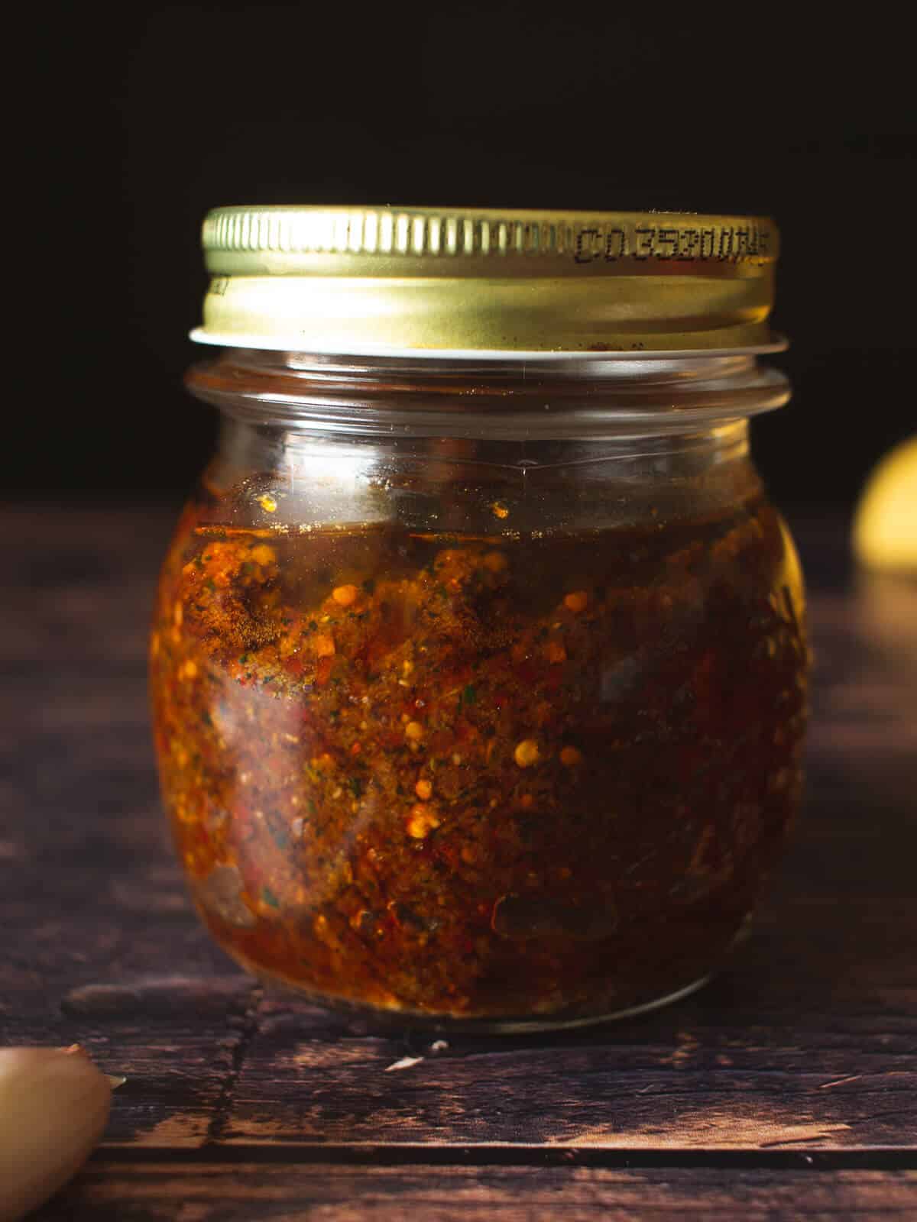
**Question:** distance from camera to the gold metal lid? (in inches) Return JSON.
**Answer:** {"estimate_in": 9.6}

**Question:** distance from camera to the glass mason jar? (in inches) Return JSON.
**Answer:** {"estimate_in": 9.8}

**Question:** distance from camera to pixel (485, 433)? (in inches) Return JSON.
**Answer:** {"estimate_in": 10.0}

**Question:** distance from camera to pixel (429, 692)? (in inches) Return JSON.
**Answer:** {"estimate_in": 9.8}

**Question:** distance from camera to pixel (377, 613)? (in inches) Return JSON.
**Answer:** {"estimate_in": 9.9}

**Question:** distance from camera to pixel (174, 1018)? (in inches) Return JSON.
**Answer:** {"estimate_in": 11.1}

